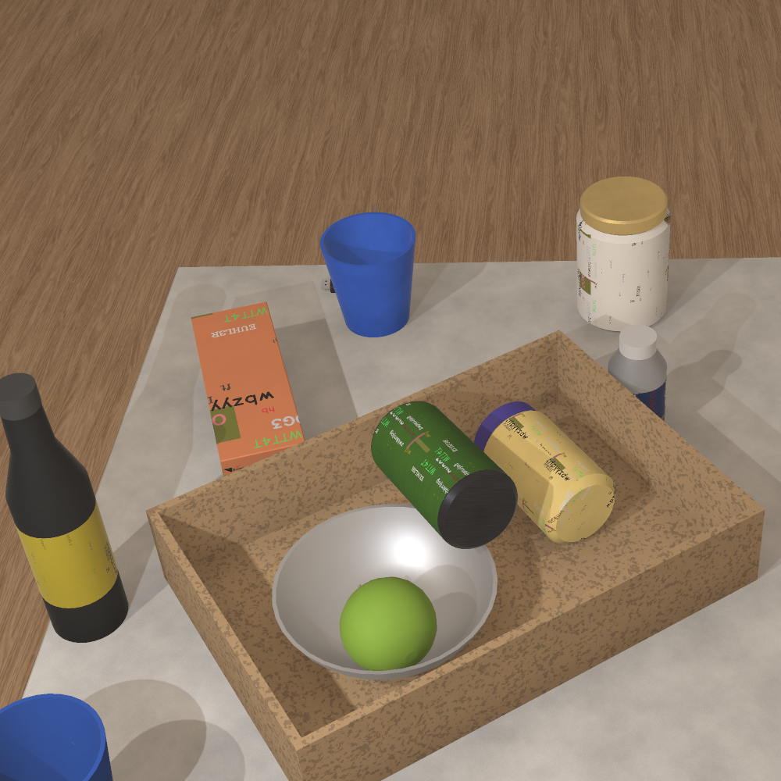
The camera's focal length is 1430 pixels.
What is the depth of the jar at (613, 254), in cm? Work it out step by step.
Physical size ≈ 8.2 cm
Endpoints: (576, 254), (668, 254)
Apparent size = 668 - 576 = 92 px
Distance = focal length · physical size / apparent size = 1430 · 8.2 / 92 = 127.5 cm
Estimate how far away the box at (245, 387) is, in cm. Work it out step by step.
Physical size ≈ 6.8 cm
Endpoints: (207, 396), (287, 379)
Apparent size = √((287 - 207)² + (396 - 379)²) = 82 px
Distance = focal length · physical size / apparent size = 1430 · 6.8 / 82 = 118.6 cm
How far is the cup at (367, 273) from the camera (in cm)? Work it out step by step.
Physical size ≈ 11.7 cm
Endpoints: (367, 212), (367, 337)
Apparent size = 337 - 212 = 125 px
Distance = focal length · physical size / apparent size = 1430 · 11.7 / 125 = 133.8 cm
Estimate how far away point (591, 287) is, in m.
1.295
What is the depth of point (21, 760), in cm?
92.6
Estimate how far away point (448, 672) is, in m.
0.942
